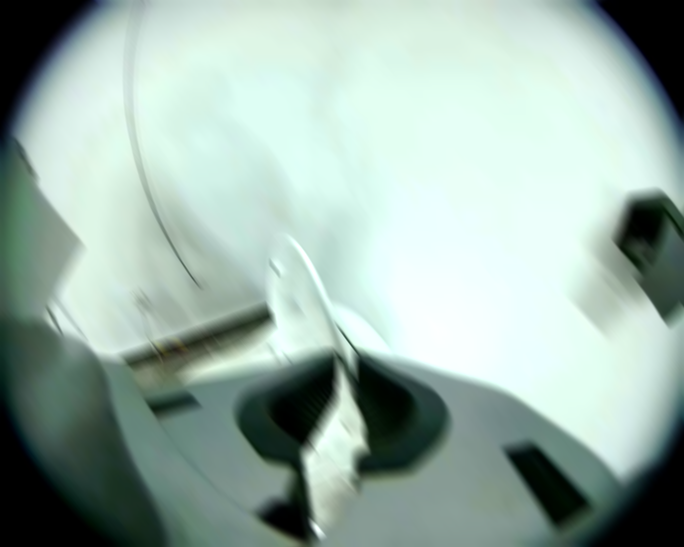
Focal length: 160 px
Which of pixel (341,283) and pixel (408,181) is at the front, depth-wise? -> That's pixel (408,181).
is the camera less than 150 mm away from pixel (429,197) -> no
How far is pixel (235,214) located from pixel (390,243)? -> Estimated: 671 mm.
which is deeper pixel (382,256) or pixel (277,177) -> The farther one is pixel (277,177).
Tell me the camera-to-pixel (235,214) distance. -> 619 mm, roughly.
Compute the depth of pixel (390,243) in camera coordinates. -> It's about 478 mm away.
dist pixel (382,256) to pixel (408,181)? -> The distance is about 240 mm.
